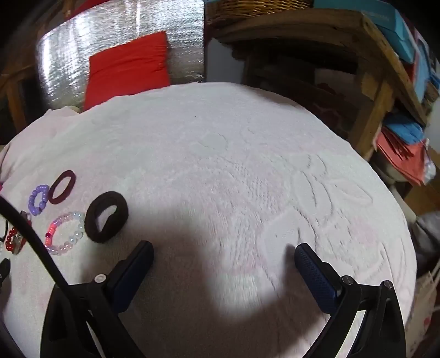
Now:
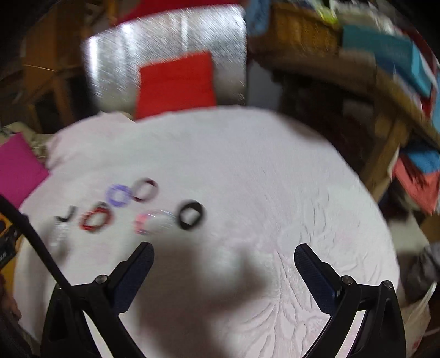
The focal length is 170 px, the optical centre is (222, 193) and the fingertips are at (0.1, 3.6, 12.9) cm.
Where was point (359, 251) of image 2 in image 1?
[382, 240]
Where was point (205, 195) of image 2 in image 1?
[136, 181]
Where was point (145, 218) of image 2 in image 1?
[56, 227]
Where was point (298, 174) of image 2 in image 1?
[278, 140]
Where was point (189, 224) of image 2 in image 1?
[100, 229]
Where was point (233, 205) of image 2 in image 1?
[180, 192]
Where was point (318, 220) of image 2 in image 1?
[321, 201]
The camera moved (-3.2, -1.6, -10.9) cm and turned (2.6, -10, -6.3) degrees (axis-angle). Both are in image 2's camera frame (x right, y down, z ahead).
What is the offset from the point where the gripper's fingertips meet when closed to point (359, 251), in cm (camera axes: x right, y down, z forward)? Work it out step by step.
Match in image 1: (382, 240)
Lens distortion: too large to triangulate
Estimated depth ≈ 19.1 cm
Right of the camera ≈ 21.5 cm
Down from the camera ≈ 9.0 cm
From the fingertips = (right, down, depth) - fingertips = (21.5, 9.0, 19.1) - (0.1, 3.6, 12.9) = (21.4, 5.4, 6.2) cm
Between the fingers? no
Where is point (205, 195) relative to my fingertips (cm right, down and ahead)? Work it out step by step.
Match in image 1: (136, 181)
Lens distortion: too large to triangulate
Estimated depth ≈ 27.8 cm
Right of the camera = (x - centre x) * depth / focal length = (205 - 222) * 27.8 / 170 = -2.8 cm
Down from the camera = (y - centre y) * depth / focal length = (195 - 193) * 27.8 / 170 = 0.3 cm
From the fingertips = (right, down, depth) - fingertips = (-2.8, 0.3, 27.8) - (0.1, 3.6, 12.9) = (-2.9, -3.3, 14.9) cm
Between the fingers? no
